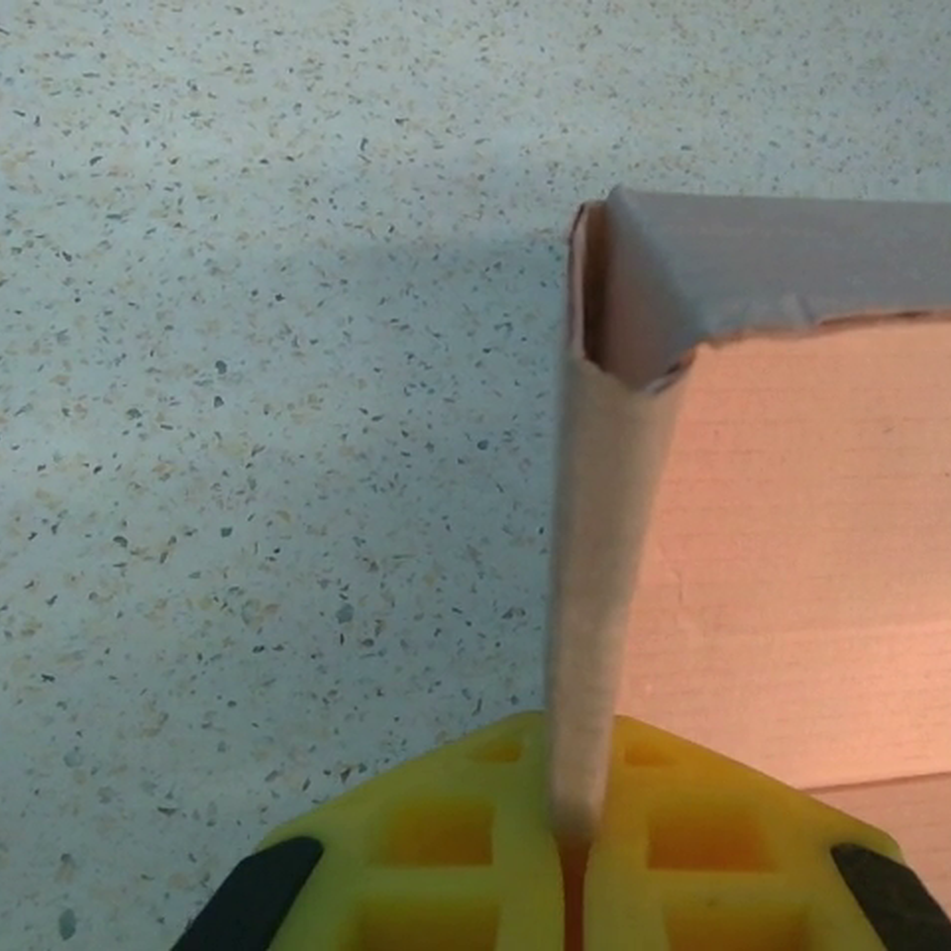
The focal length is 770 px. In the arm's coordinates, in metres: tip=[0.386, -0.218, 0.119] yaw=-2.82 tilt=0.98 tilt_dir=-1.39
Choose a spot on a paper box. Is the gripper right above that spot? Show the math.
Paper box: pixel (878, 486)
Where the gripper would land: (484, 818)
Gap right in the image ~ 0.035 m
Gap up in the image ~ 0.032 m
Image right, in the arm's axes = (cos(yaw), sin(yaw)) = (cos(-2.82), sin(-2.82)) = (-0.949, -0.316)
Image up, in the arm's axes = (-sin(yaw), cos(yaw)) = (0.316, -0.949)
Move = gap right * image right + gap up * image up = 0.035 * (-0.949, -0.316) + 0.032 * (0.316, -0.949) = (-0.023, -0.041) m
Target = tip + move = (0.386, -0.218) + (-0.023, -0.041) = (0.363, -0.259) m
Length of the move = sqrt((-0.023)**2 + (-0.041)**2) = 0.047 m
Lined up (within 0.02 m)? 0.047 >= 0.02, so no
